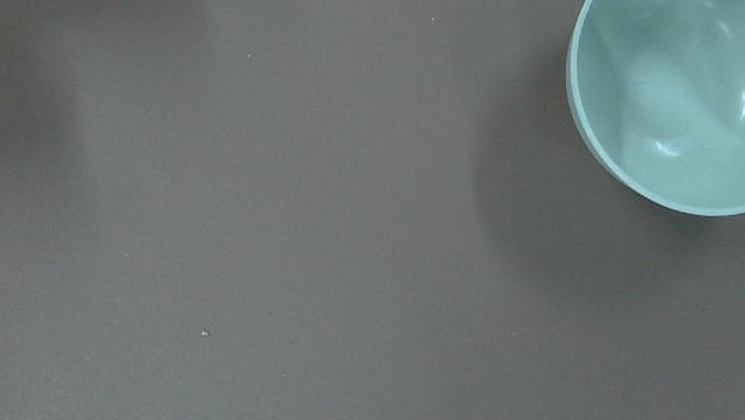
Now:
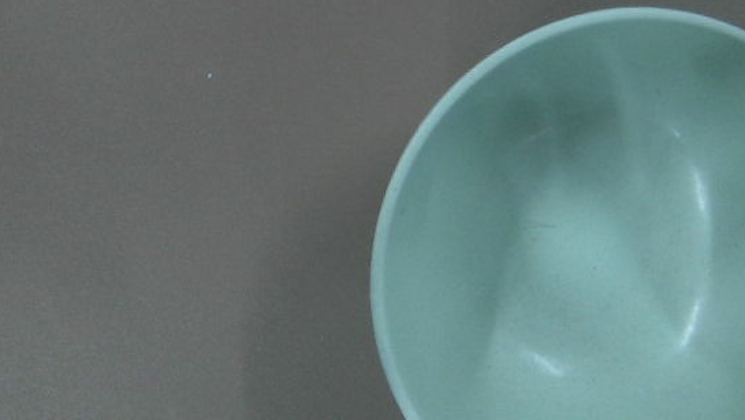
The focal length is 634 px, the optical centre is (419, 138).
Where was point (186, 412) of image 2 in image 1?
[445, 224]
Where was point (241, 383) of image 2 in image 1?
[475, 203]
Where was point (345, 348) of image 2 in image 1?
[533, 174]
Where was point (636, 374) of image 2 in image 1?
[713, 159]
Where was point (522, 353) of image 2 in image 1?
[642, 160]
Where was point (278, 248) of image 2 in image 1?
[485, 118]
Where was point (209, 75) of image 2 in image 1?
[431, 21]
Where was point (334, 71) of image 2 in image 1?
[502, 10]
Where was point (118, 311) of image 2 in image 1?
[397, 166]
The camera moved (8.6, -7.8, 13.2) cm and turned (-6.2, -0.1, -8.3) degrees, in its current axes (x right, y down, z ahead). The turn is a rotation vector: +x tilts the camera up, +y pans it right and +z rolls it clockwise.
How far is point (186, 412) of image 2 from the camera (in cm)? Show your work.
Match in image 1: (445, 224)
Lens distortion: small
With the camera's turn undone = (445, 224) rotated by (6.2, 0.1, 8.3) degrees = (438, 158)
Disparity in y = 158 - 412 = -254 px
Pixels from centre = 158 - 138 = 20 px
Depth = (focal length · move down - pixels from centre · move ahead) / disparity = (634 · (-7.8) - 20 · 13.2) / (-254) = (-4945.2 - 264) / (-254) = -5209.2 / (-254) = 20.5 cm
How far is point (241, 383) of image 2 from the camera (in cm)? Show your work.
Match in image 1: (475, 203)
Lens distortion: small
With the camera's turn undone = (475, 203) rotated by (6.2, 0.1, 8.3) degrees = (471, 142)
Disparity in y = 142 - 383 = -241 px
Pixels from centre = 142 - 138 = 4 px
Depth = (focal length · move down - pixels from centre · move ahead) / disparity = (634 · (-7.8) - 4 · 13.2) / (-241) = (-4945.2 - 52.8) / (-241) = -4998 / (-241) = 20.7 cm
